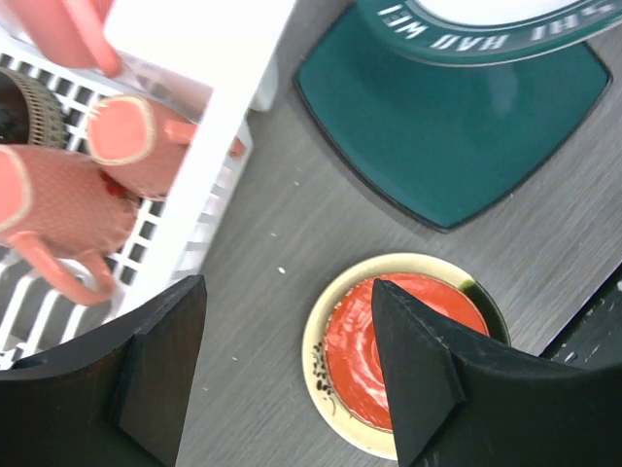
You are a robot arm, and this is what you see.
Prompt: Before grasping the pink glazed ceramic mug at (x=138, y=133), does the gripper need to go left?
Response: Yes.

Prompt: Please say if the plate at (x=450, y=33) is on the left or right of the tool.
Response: Right.

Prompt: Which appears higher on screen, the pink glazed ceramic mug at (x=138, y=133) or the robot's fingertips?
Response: The pink glazed ceramic mug at (x=138, y=133).

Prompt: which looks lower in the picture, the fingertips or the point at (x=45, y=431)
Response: The point at (x=45, y=431).

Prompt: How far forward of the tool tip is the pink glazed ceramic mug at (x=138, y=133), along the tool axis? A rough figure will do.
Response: About 5 in.

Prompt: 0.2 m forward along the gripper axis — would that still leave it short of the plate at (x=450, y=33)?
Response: No.

